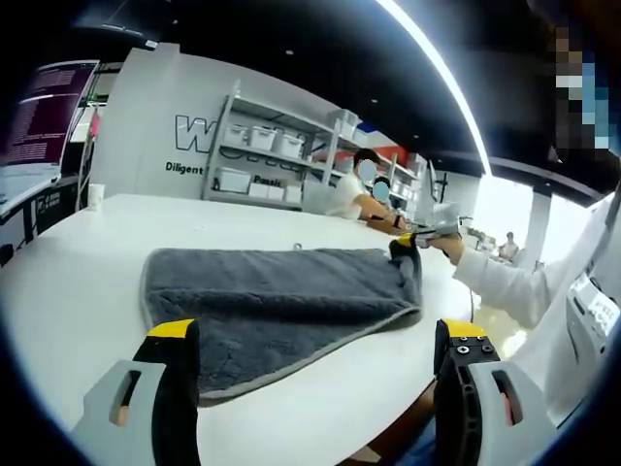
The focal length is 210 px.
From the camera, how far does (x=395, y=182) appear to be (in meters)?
3.946

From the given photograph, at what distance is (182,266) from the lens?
28.2 cm

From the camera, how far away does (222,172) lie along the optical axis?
7.254 ft

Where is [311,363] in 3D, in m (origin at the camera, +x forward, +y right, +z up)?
(0.175, -0.002, -0.131)

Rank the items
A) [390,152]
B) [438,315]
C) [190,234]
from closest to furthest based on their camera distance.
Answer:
[438,315] < [190,234] < [390,152]

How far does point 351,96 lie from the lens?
296.5cm

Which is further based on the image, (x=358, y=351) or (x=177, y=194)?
(x=177, y=194)

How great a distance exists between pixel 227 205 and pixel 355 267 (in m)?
0.823

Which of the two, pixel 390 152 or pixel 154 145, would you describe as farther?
pixel 390 152

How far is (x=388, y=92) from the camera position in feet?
8.600

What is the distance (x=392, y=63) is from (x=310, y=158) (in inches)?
74.81

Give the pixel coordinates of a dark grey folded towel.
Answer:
(277,291)

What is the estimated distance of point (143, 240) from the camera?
32.9 centimetres

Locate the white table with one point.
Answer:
(78,291)

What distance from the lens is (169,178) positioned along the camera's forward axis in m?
2.129

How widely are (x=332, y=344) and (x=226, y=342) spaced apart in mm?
115

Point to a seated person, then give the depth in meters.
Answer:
(354,189), 1.651 meters

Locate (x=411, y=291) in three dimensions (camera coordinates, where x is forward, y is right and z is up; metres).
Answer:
(0.357, 0.191, -0.116)

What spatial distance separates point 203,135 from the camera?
224.1 cm

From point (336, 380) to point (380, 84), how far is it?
11.478ft
